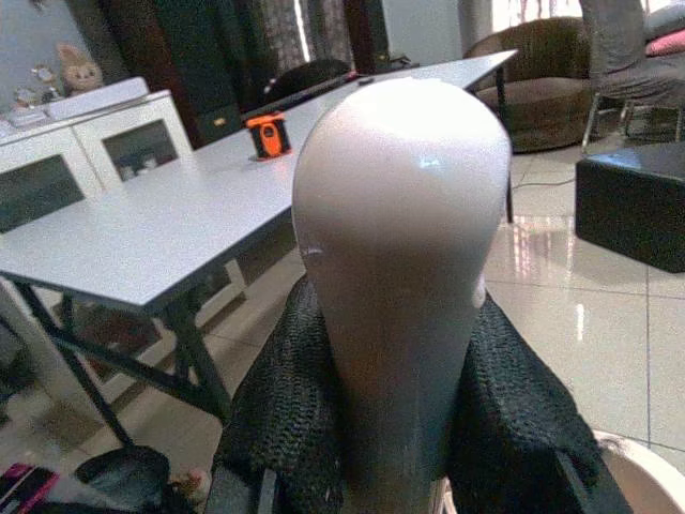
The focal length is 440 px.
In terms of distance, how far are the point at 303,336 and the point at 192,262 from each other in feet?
1.571

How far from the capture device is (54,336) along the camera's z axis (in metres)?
0.882

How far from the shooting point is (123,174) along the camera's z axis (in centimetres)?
123.5

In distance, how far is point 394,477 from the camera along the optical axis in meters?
0.070

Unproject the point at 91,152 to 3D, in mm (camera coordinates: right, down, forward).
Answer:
(-673, -275, 1145)

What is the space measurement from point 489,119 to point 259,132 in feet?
2.822

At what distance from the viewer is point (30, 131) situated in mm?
1042

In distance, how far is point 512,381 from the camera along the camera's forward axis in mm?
59

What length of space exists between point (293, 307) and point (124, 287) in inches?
19.42

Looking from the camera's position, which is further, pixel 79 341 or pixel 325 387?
pixel 79 341

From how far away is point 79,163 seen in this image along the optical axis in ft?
3.689

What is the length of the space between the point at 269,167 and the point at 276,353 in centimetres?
78.0

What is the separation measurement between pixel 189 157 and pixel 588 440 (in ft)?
3.838

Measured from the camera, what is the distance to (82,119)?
3.723 feet

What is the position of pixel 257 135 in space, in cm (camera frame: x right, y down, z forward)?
(-17.8, -24.3, 87.4)

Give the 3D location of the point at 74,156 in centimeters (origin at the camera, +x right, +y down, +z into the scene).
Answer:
(-69.8, -25.6, 111.4)

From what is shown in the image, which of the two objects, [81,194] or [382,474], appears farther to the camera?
[81,194]

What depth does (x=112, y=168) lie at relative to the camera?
1190 mm

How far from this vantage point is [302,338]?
0.065 m

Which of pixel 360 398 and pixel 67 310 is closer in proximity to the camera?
pixel 360 398
